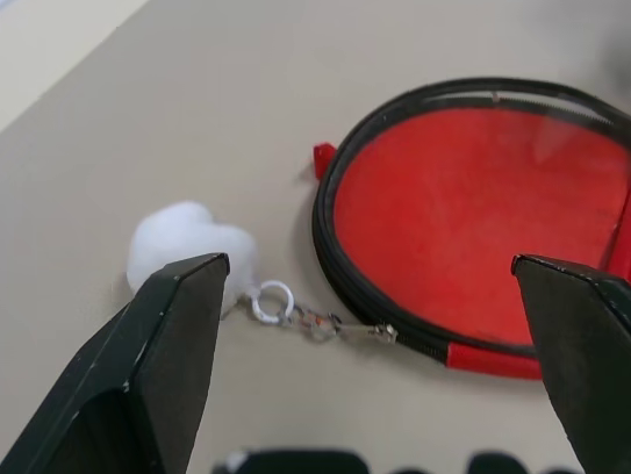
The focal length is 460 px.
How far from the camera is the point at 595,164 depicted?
23.9cm

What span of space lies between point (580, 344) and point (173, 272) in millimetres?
71

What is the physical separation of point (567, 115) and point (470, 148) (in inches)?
2.42

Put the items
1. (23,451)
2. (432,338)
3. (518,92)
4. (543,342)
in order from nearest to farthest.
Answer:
(23,451), (543,342), (432,338), (518,92)

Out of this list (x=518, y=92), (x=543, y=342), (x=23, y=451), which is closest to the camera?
(x=23, y=451)

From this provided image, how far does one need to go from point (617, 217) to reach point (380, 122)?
0.457 feet

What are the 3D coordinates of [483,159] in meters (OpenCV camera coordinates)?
(0.096, -0.044, 0.256)

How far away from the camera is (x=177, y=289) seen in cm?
7.5

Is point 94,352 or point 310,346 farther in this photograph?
point 310,346

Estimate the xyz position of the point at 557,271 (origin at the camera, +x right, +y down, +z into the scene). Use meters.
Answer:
(0.045, 0.006, 0.084)

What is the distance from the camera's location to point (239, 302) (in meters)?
0.236

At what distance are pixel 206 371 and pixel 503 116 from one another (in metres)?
0.246

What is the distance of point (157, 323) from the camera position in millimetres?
68

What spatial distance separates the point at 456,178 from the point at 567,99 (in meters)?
0.092

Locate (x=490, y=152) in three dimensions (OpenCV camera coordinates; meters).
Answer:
(0.100, -0.048, 0.258)

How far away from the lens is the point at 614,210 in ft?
0.732

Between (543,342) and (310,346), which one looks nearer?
(543,342)

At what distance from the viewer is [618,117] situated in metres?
0.254

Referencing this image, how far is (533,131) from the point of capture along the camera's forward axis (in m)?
0.260

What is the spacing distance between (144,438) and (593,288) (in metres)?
0.071

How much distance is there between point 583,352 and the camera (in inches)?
2.92

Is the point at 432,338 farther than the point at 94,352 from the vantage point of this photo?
Yes

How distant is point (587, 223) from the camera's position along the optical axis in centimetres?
22.4
